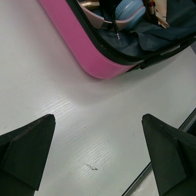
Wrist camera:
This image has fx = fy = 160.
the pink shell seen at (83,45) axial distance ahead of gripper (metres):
0.16
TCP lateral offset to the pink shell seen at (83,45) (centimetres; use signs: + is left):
3
